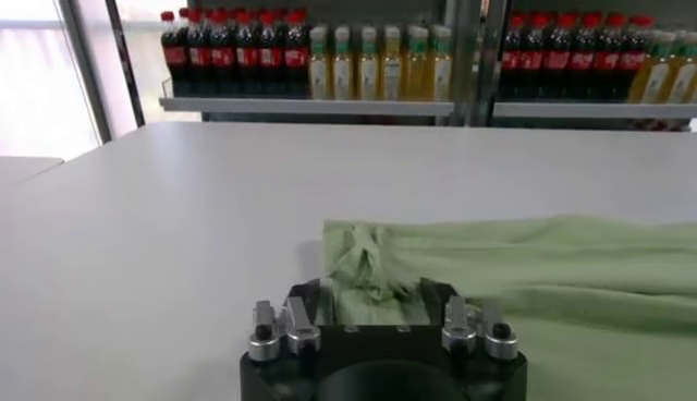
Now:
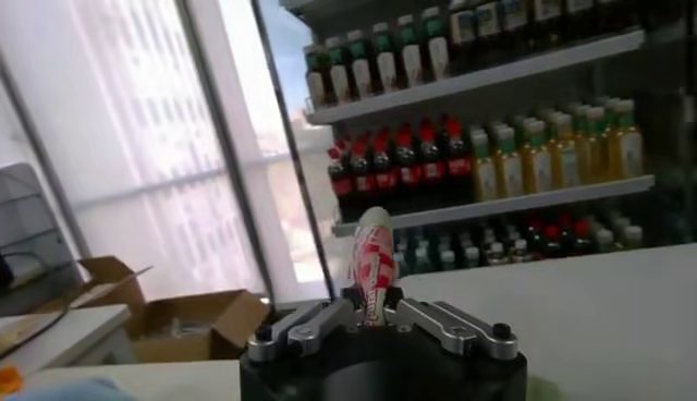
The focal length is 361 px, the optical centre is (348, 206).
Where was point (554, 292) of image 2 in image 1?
[266, 139]
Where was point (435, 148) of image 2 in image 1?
[272, 35]
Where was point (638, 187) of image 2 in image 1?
[441, 112]
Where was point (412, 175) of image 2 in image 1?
[246, 58]
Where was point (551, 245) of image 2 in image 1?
hidden
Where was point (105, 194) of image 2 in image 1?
out of view
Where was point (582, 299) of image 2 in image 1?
[280, 144]
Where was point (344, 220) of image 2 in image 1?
[175, 94]
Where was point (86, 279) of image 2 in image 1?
out of view
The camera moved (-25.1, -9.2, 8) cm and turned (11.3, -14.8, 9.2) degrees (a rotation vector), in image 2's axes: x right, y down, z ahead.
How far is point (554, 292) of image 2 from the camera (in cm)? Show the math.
Same point in image 1: (266, 139)
Lens distortion: small
With the camera's turn undone = (266, 139) rotated by (-11.3, 14.8, -9.2) degrees = (357, 218)
Disparity in x = 357 − 554 = -197 px
Pixels from centre = 357 − 348 = 9 px
Depth = (focal length × move right − pixels from centre × move ahead) / disparity = (361 × (-25.1) − 9 × 8) / (-197) = (-9061.1 − 72) / (-197) = -9133.1 / (-197) = 46.4 cm
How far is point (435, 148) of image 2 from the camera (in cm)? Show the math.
Same point in image 1: (272, 35)
Lens distortion: small
With the camera's turn undone = (272, 35) rotated by (-11.3, 14.8, -9.2) degrees = (350, 125)
Disparity in x = 350 − 435 = -85 px
Pixels from centre = 350 − 348 = 2 px
Depth = (focal length × move right − pixels from centre × move ahead) / disparity = (361 × (-25.1) − 2 × 8) / (-85) = (-9061.1 − 16) / (-85) = -9077.1 / (-85) = 106.8 cm
